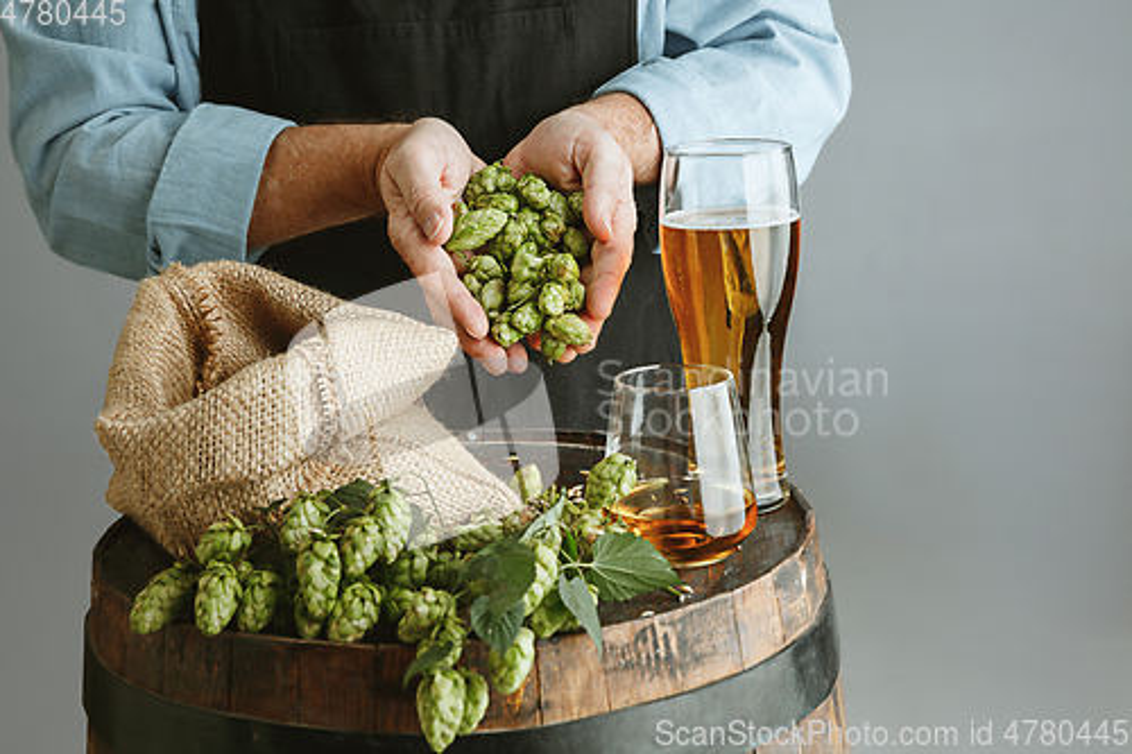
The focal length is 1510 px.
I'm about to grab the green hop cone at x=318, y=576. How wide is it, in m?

0.024 m

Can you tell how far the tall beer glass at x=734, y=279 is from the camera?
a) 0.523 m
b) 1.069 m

b

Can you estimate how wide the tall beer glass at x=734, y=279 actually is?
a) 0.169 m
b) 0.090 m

b

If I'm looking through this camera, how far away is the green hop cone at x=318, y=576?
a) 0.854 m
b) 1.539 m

a

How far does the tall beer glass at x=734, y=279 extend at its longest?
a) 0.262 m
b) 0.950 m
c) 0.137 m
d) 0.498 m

a

